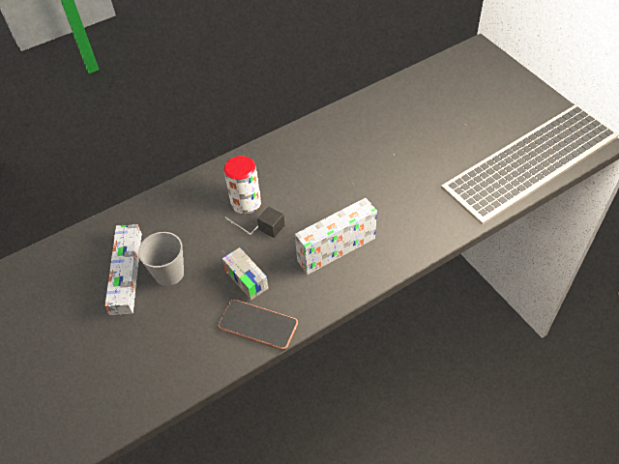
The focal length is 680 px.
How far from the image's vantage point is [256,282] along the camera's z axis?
1335mm

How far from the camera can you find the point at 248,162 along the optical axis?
4.663 feet

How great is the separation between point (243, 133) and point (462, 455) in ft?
5.217

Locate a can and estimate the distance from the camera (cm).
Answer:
(243,185), 141.5 cm

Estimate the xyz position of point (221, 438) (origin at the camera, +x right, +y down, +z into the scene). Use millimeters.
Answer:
(-272, 643, 2133)

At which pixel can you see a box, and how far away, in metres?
(336, 236), 1.350 metres

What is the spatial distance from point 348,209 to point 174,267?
362 mm

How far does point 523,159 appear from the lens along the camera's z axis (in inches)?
60.48

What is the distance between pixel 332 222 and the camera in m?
1.352

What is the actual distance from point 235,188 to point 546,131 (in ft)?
2.432

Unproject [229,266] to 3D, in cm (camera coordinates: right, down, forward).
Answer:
(-15.8, 6.8, 136.1)

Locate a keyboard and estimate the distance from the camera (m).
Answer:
(528,163), 1.529 m

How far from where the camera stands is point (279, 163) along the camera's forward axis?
62.29 inches

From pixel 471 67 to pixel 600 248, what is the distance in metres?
1.103

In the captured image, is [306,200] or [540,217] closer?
[306,200]

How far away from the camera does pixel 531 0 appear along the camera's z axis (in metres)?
1.627

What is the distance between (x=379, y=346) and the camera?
2.300m

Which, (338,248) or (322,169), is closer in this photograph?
(338,248)

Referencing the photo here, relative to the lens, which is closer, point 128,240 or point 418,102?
point 128,240

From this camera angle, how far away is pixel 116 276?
4.488 ft
